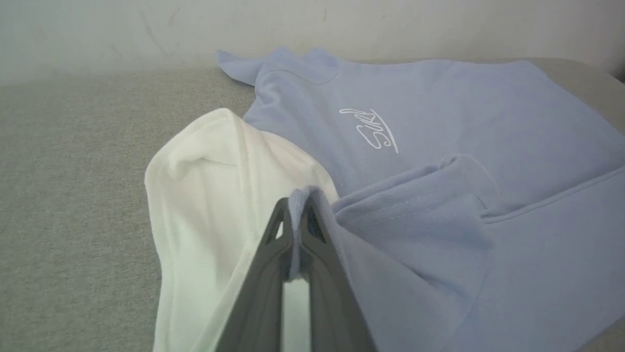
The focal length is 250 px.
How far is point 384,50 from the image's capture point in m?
0.493

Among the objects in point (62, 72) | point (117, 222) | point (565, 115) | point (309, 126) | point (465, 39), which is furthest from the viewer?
point (465, 39)

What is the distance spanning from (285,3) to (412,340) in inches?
17.05

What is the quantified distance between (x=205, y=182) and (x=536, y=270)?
24.0 cm

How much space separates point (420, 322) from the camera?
0.480 feet

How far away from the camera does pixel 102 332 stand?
13.0 centimetres

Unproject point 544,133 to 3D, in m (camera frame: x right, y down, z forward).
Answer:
(0.244, -0.044, 0.263)

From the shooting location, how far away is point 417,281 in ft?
0.508

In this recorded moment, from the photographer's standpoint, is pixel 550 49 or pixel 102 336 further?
pixel 550 49

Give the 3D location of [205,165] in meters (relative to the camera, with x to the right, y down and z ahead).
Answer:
(-0.081, -0.008, 0.188)

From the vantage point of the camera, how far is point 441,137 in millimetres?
243

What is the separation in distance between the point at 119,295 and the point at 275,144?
0.130 m

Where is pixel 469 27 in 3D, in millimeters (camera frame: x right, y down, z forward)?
(311, -296, 493)

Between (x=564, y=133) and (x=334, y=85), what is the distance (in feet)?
0.824

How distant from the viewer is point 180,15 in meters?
0.350

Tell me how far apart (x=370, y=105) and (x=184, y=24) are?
0.312 m

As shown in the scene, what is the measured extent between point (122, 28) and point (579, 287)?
0.571 metres

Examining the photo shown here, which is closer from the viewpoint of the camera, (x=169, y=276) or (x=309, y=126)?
(x=169, y=276)

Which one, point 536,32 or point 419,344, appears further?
point 536,32

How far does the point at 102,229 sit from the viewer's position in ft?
0.527

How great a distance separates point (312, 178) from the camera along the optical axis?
6.68 inches

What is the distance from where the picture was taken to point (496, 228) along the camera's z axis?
192mm

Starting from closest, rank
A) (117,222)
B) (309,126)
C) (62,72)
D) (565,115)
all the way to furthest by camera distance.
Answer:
(117,222)
(309,126)
(565,115)
(62,72)
